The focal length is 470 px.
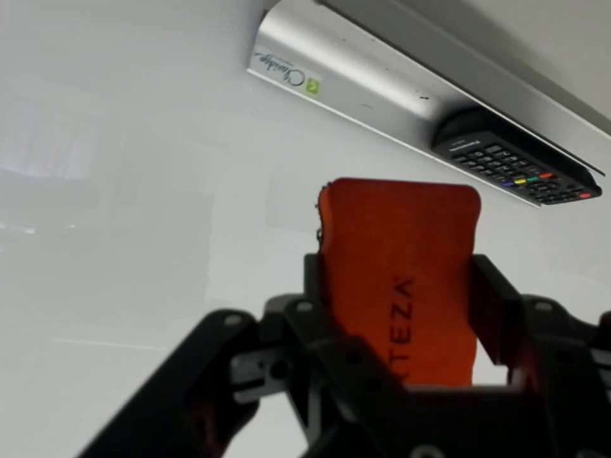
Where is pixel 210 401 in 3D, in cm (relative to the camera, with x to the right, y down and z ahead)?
(-1.9, 3.5, 9.6)

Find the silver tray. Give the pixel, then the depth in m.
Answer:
[342,70], 0.301 m

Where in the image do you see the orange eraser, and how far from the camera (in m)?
[400, 254], 0.157 m

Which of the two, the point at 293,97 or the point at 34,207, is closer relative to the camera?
the point at 34,207

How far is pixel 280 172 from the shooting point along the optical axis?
1.053 feet

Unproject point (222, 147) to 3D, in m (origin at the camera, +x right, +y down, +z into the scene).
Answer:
(-0.053, -0.052, 0.300)

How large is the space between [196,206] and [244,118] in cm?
6.5

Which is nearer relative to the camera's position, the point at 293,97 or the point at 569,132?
the point at 293,97

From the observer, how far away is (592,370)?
9.2 centimetres

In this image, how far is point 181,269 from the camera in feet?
1.048

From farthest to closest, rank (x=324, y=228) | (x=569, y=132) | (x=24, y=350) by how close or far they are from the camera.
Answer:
(x=569, y=132), (x=24, y=350), (x=324, y=228)

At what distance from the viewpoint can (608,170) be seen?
0.506 m

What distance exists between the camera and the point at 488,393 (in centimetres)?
9.5

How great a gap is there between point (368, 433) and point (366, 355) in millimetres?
24

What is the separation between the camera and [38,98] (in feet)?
0.821

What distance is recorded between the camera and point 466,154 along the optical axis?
34.5 centimetres

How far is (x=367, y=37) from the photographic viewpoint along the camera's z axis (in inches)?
10.21

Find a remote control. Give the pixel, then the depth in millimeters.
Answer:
[508,159], 339 millimeters

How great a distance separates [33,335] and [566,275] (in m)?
0.510

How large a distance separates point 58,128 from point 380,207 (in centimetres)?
19.6
